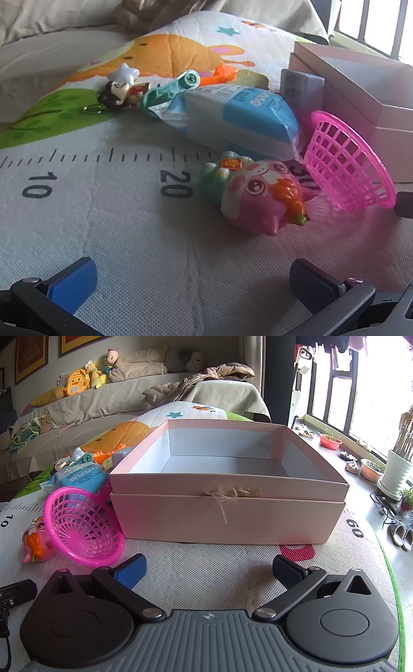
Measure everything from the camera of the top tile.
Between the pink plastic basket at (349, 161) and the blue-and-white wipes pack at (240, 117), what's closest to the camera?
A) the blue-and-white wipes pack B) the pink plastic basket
B
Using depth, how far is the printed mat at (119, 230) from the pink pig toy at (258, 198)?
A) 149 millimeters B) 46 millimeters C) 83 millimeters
C
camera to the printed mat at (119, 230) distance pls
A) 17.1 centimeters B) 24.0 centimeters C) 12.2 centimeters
A
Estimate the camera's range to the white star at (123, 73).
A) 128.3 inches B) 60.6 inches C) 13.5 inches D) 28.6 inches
C
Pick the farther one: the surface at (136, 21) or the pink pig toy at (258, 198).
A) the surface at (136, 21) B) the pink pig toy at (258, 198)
A
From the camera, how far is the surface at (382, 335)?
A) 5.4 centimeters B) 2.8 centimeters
A
